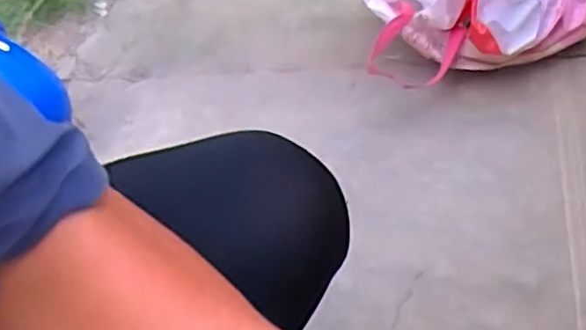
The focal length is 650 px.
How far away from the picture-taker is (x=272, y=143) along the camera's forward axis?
45.2 cm

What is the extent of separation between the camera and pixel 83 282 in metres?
0.272

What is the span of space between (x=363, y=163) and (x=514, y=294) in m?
0.288

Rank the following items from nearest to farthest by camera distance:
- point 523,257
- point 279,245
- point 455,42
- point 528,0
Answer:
point 279,245 → point 523,257 → point 528,0 → point 455,42

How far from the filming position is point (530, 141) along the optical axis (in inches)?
31.73

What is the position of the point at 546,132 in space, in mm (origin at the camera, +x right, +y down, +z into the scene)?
(335, -43, 808)

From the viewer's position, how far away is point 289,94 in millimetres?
1068

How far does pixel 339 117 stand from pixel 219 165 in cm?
53.8

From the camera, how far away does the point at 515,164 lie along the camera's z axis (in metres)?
0.789

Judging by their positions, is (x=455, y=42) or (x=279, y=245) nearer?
(x=279, y=245)

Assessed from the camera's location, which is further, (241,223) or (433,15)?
(433,15)

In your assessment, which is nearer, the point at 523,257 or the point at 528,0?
the point at 523,257

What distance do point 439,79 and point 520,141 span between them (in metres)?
0.160

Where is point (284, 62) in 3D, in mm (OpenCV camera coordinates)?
(-8, -181, 1176)

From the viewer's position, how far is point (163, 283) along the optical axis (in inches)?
10.99

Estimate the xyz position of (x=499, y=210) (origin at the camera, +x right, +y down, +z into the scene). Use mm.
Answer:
(252, 56, 759)

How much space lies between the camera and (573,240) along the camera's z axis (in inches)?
27.61

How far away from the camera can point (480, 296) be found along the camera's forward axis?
2.227 ft

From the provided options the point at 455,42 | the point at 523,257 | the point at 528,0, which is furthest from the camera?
the point at 455,42

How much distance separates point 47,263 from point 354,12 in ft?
3.219

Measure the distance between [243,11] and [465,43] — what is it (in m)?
0.599

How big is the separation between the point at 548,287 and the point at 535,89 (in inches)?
12.77

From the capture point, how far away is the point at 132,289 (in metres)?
0.273
